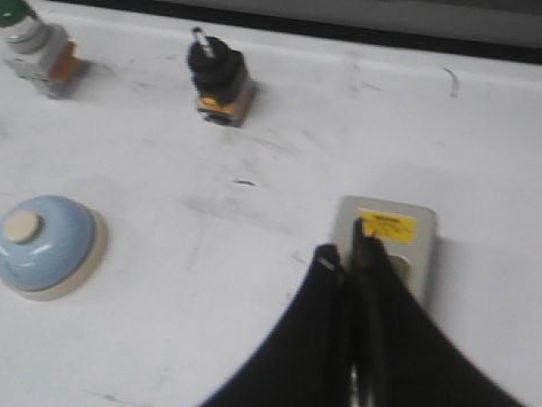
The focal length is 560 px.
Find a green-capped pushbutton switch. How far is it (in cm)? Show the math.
Pixel: (41, 59)
Opposite edges: (12, 68), (44, 22)
Size in pixels = √((44 − 12)² + (68 − 22)²) = 56 px
Actual size ≈ 4.0 cm
Distance from the camera = focal length × actual size / size in pixels = 560 × 4.0 / 56 = 40.0 cm
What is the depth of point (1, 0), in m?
0.366
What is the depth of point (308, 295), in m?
0.088
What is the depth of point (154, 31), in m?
0.457
